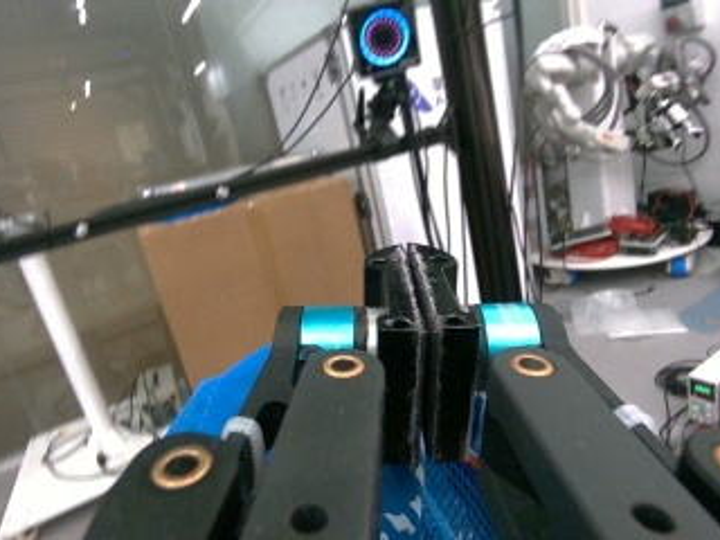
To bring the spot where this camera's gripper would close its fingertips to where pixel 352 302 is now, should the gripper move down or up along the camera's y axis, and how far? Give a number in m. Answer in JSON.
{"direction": "down", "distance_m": 0.118}

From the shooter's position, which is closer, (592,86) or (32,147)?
(32,147)

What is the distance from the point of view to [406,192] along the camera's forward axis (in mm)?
1791

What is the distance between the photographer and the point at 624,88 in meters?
2.638

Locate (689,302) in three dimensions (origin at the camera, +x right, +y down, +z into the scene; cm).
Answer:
(148.9, 14.8, 221.0)

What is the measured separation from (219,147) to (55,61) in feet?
2.439

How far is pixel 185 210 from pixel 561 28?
9.534 ft

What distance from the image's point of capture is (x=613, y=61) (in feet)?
8.433

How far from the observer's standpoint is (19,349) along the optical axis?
2006 millimetres

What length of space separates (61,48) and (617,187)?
2816 millimetres

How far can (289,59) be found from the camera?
2138mm

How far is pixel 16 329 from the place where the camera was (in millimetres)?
1989

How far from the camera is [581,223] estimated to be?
2.834m

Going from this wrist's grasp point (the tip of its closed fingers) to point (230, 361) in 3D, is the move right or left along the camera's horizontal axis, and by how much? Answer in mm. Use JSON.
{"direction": "left", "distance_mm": 454}

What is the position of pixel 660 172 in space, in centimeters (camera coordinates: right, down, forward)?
(186.1, -60.7, 302.9)

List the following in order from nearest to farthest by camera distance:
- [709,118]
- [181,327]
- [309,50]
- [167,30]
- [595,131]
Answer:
[181,327]
[309,50]
[167,30]
[595,131]
[709,118]

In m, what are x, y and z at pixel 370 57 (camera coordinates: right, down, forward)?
(0.019, -0.410, 0.942)

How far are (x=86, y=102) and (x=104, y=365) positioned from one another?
45.19 inches

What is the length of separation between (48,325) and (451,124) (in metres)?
1.481

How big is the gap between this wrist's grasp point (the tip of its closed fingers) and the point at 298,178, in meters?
0.914

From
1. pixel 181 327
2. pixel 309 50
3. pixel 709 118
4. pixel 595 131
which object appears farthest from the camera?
pixel 709 118

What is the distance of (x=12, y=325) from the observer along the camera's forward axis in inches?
77.98

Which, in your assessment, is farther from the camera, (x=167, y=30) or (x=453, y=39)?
(x=167, y=30)

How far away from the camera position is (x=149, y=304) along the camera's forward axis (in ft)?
7.199

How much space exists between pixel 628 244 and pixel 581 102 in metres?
0.776

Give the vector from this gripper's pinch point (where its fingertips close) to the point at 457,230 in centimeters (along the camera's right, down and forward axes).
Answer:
(28.0, -12.2, 133.1)

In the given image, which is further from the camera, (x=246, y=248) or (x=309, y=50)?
(x=309, y=50)
